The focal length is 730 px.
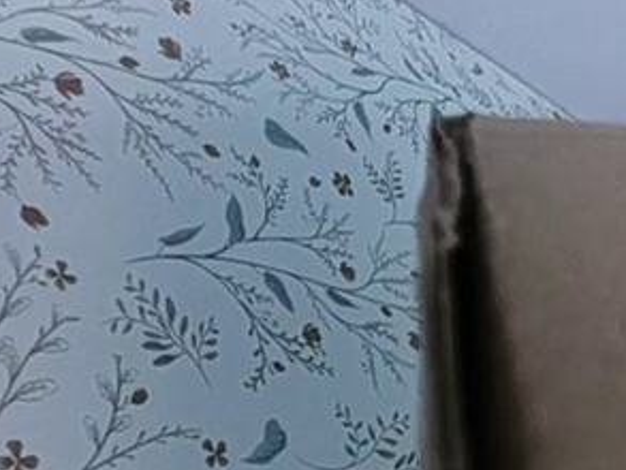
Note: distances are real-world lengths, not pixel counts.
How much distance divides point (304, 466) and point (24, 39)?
232 mm

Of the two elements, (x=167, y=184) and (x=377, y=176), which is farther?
(x=377, y=176)

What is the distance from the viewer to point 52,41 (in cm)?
32.6

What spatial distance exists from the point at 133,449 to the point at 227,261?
107mm

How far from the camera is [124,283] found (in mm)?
293

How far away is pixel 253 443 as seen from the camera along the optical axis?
0.296 metres

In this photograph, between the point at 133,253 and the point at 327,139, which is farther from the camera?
the point at 327,139

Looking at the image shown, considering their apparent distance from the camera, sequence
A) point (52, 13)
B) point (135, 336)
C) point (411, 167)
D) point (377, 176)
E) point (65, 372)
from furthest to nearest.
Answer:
point (411, 167) → point (377, 176) → point (52, 13) → point (135, 336) → point (65, 372)

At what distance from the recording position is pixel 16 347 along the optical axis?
0.248 meters

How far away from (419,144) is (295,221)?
0.164m

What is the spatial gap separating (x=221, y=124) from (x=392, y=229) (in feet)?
0.410

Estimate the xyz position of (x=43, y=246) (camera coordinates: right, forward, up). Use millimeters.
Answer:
(-106, 275, -3)

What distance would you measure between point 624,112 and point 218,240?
2.062 ft

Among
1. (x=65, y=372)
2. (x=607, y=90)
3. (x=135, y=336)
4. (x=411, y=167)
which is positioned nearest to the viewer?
(x=65, y=372)

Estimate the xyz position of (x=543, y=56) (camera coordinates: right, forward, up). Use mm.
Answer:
(228, 700, 185)

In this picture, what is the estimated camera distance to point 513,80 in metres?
0.712

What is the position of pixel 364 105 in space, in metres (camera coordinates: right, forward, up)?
(0.033, 0.486, 0.087)

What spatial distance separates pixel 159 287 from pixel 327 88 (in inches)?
8.34

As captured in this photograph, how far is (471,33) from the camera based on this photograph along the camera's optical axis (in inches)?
26.05

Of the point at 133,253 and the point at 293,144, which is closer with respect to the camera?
the point at 133,253

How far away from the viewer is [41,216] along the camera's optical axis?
28.2cm

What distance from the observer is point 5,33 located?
310 mm

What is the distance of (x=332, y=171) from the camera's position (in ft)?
1.397
